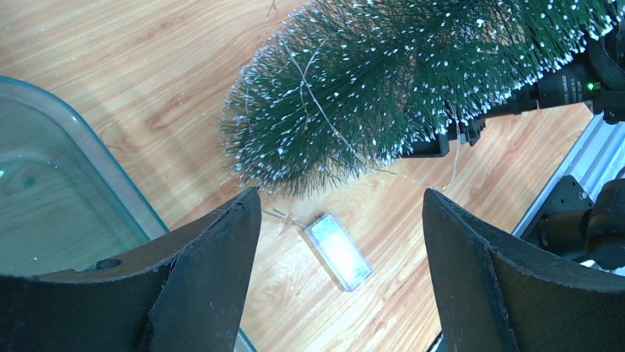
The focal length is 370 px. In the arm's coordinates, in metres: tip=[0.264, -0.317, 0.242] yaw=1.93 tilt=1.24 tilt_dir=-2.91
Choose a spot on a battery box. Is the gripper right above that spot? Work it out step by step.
Battery box: at (337, 251)
Spot straight below the gripper: (258, 242)
Error right in the picture ≈ 0.078 m
Error up in the picture ≈ -0.007 m
Picture right, in the arm's axes = (cos(yaw), sin(yaw)) = (cos(1.93), sin(1.93)) = (-0.352, 0.936)
Picture up, in the arm's axes = (-sin(yaw), cos(yaw)) = (-0.936, -0.352)
Move = error right · picture right + error up · picture up = 0.078 · (-0.352, 0.936) + (-0.007) · (-0.936, -0.352) = (-0.021, 0.075) m
Goal = tip + move = (0.264, -0.317) + (-0.021, 0.075) = (0.243, -0.242) m
Distance to move = √((-0.021)² + 0.075²) = 0.078 m
Lined up (within 0.02 m)? 0.078 ≥ 0.02, so no
